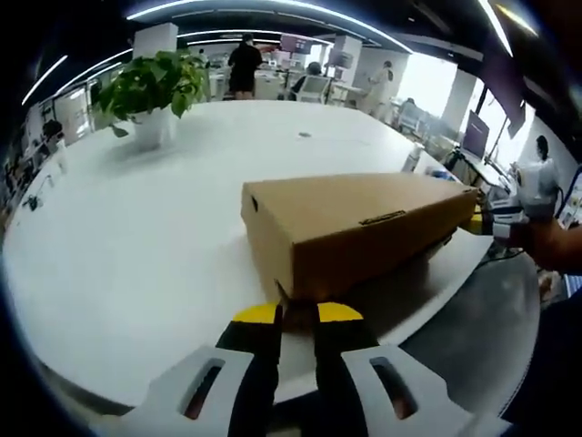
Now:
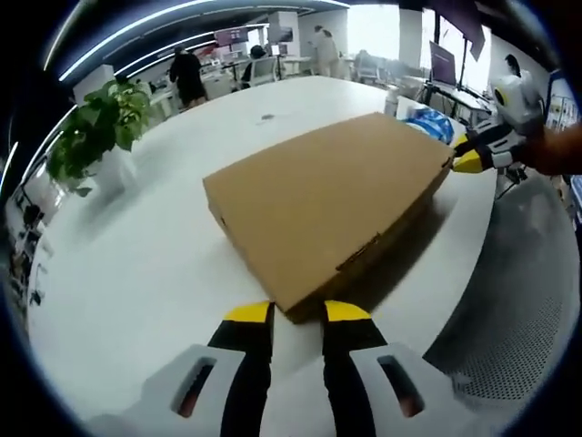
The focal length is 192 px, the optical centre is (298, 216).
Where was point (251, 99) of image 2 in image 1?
[294, 112]
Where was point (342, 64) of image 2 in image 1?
[388, 106]
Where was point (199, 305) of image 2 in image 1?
[202, 263]
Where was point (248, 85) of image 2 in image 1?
[295, 96]
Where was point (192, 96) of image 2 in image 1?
[240, 88]
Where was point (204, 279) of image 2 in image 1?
[213, 245]
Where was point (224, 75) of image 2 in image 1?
[276, 78]
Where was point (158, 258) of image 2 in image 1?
[178, 215]
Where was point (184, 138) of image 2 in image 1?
[226, 125]
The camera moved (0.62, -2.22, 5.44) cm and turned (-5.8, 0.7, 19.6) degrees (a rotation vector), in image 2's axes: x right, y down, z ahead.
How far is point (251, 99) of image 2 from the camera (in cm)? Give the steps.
In image 1: (294, 112)
Lens distortion: too large to triangulate
Depth ≈ 68.8 cm
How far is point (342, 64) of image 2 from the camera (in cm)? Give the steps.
In image 1: (388, 106)
Lens distortion: too large to triangulate
Depth ≈ 298.1 cm
